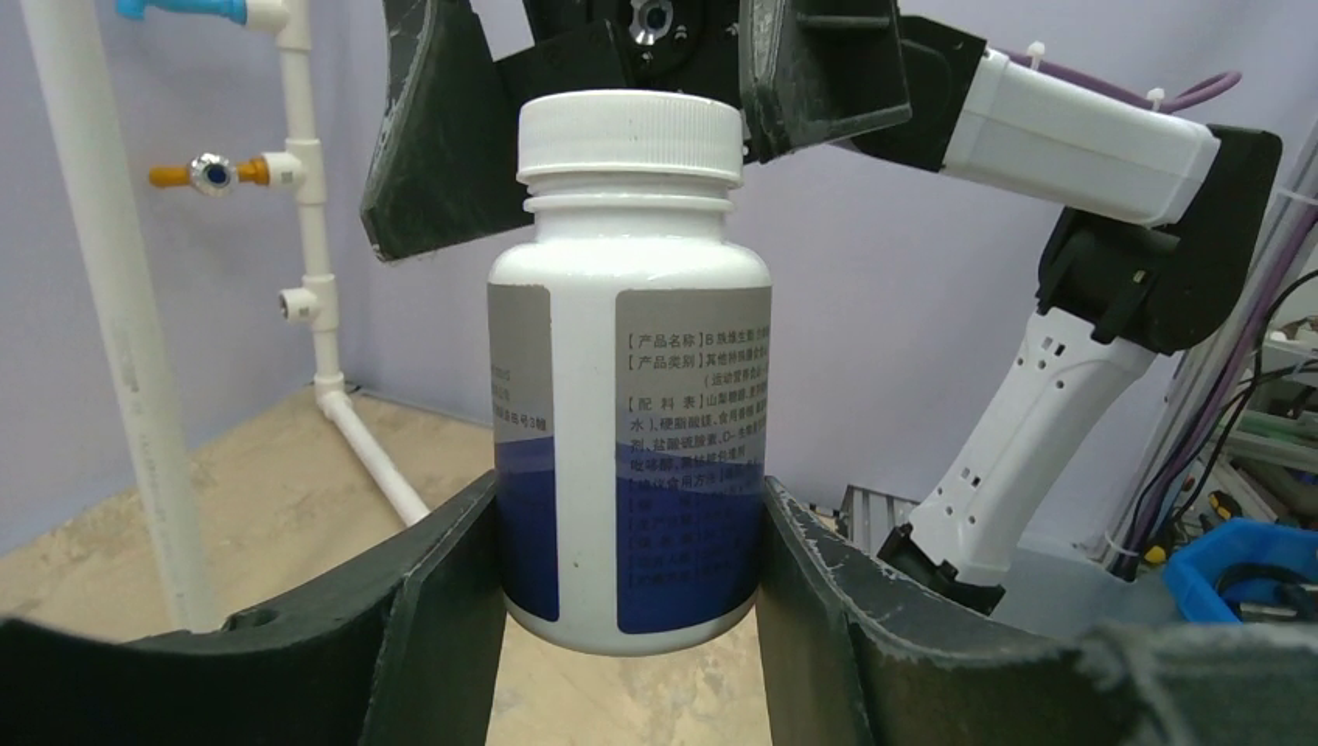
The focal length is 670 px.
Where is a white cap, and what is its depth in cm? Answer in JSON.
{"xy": [588, 131], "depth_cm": 9.8}
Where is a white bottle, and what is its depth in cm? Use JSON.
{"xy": [628, 299], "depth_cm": 9.9}
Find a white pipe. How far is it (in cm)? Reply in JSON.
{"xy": [153, 443], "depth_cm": 38.5}
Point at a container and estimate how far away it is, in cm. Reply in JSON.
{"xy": [1247, 540], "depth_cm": 66.3}
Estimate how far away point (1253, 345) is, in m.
0.62
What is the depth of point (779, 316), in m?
0.77
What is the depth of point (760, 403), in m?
0.12
